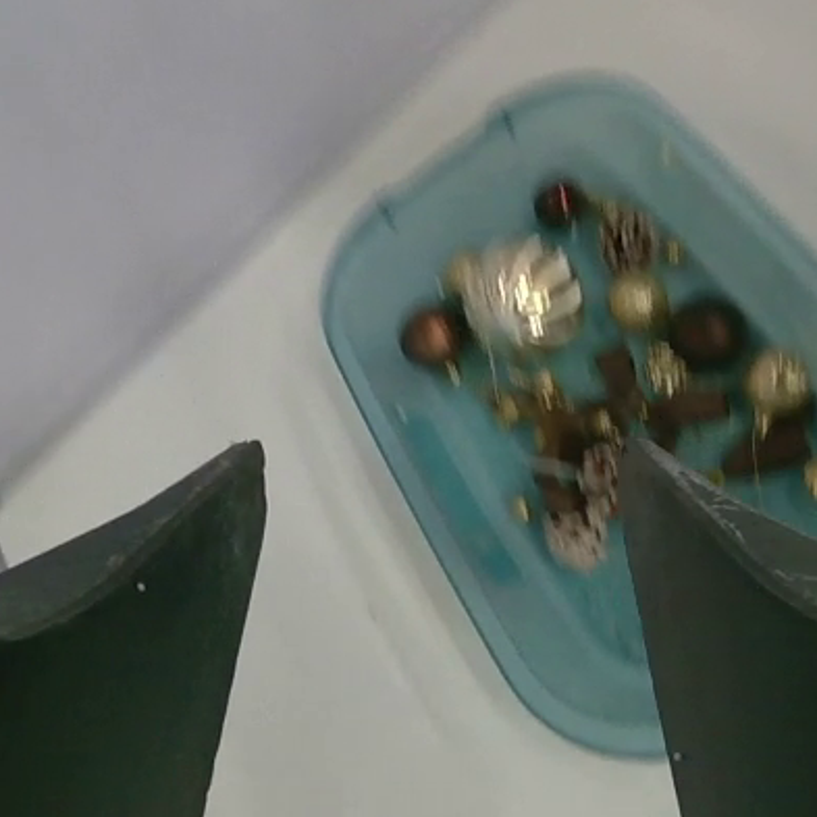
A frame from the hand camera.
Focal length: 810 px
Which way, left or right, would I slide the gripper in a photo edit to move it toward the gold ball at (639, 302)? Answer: right
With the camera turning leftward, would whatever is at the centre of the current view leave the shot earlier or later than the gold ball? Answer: later
